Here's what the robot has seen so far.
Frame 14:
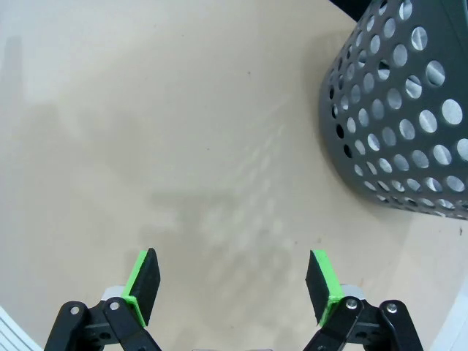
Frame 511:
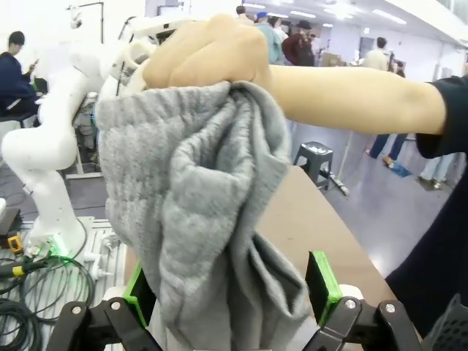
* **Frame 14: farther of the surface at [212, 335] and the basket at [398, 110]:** the surface at [212, 335]
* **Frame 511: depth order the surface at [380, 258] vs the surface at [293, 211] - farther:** the surface at [380, 258]
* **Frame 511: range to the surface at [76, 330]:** 72mm
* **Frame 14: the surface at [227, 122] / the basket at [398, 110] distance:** 163mm
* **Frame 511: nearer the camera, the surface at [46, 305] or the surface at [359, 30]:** the surface at [46, 305]
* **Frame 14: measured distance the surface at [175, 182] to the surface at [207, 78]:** 113mm
